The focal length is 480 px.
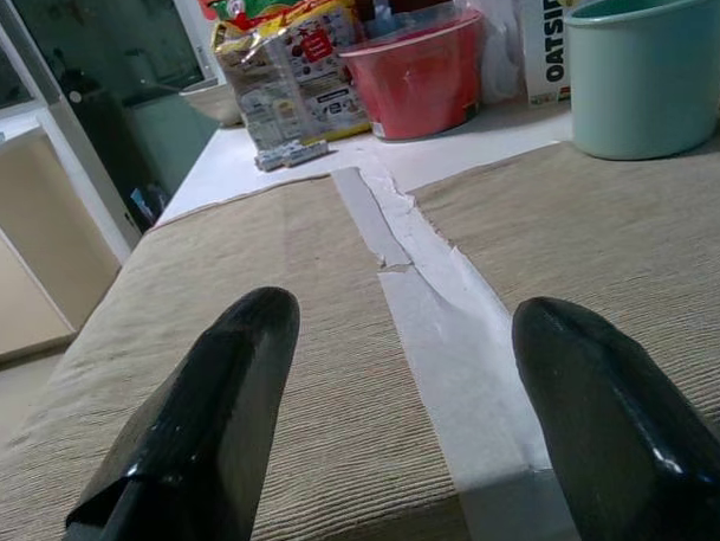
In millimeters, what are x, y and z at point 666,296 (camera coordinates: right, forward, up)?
(110, 167, -9)

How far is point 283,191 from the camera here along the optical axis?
1.253 ft

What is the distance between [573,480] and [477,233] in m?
0.18

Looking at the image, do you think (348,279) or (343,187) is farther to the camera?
(343,187)

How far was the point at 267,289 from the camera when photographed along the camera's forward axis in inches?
4.03

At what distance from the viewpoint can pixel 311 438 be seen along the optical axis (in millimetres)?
156

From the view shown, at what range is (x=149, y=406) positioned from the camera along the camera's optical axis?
0.224 ft

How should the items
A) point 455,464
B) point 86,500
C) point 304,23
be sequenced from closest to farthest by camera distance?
1. point 86,500
2. point 455,464
3. point 304,23

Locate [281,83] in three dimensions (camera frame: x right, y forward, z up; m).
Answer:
(-0.076, 0.464, 0.183)

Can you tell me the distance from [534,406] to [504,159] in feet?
0.84

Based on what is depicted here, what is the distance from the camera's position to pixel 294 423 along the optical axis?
164 mm

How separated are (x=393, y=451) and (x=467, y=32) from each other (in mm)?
343

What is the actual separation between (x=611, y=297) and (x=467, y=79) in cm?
28.0

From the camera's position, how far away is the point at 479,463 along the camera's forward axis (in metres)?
0.13

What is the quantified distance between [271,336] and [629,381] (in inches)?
2.33

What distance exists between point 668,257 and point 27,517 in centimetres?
25.1

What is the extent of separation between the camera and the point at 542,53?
37.1 cm

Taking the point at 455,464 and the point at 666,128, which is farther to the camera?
the point at 666,128

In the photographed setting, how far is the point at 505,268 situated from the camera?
0.695ft

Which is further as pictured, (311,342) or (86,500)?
(311,342)

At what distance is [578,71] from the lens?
0.869ft

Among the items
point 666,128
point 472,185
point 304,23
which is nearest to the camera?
point 666,128

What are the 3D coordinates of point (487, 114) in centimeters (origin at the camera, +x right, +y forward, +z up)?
(11.4, 41.8, 13.8)
